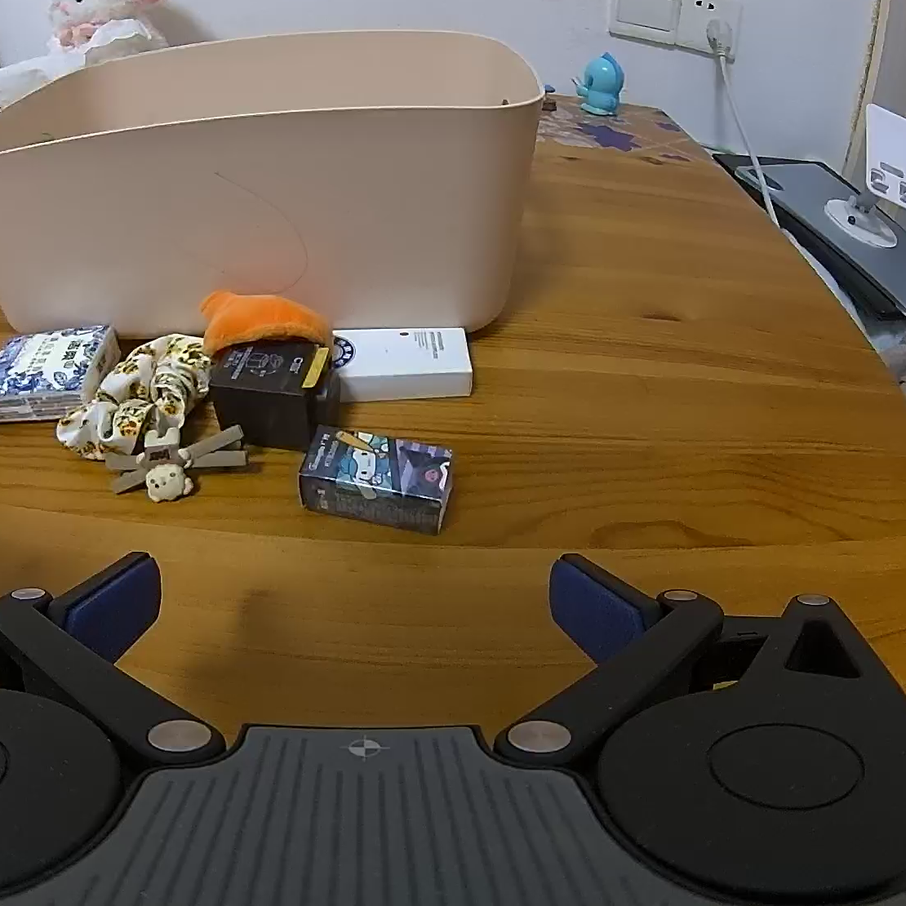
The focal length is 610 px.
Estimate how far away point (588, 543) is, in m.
0.197
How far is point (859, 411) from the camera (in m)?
0.235
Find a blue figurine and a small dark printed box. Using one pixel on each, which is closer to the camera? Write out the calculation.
Blue figurine: at (601, 82), depth ≈ 52.2 cm
Small dark printed box: at (388, 480), depth ≈ 19.2 cm
Comparison: 19.2 < 52.2
Answer: small dark printed box
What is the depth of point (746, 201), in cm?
40.7
